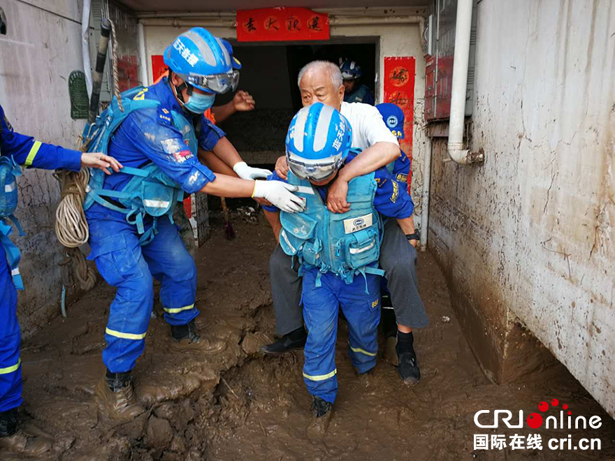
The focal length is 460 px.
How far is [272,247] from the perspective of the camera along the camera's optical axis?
18.7 ft

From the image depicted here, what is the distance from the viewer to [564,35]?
2.27 meters

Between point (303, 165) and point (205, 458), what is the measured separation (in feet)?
6.43

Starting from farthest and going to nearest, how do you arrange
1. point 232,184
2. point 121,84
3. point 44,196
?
point 121,84 > point 44,196 > point 232,184

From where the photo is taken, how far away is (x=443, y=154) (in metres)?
4.73

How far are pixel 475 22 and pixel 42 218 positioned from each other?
12.1ft

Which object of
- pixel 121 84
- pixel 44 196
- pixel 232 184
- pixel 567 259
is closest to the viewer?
pixel 567 259

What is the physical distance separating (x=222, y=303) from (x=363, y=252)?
1.84 metres

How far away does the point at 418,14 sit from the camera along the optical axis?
4977 millimetres

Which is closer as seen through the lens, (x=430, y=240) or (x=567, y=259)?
(x=567, y=259)

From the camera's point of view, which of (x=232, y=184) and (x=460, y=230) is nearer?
(x=232, y=184)

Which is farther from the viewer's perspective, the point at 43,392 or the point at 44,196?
the point at 44,196

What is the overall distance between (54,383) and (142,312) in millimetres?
879

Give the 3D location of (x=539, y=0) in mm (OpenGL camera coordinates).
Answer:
(1288, 1281, -2561)

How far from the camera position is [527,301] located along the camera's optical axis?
2787 mm

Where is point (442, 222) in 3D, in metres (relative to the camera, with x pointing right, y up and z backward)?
(1.40, 0.08, -4.76)

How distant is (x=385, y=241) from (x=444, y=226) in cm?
190

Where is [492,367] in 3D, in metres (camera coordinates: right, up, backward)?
(1.31, -0.97, -3.26)

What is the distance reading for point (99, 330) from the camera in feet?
12.0

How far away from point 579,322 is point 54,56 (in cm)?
418

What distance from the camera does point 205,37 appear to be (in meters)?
2.75

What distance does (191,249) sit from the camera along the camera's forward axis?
3.84m

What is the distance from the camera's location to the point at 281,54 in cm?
864
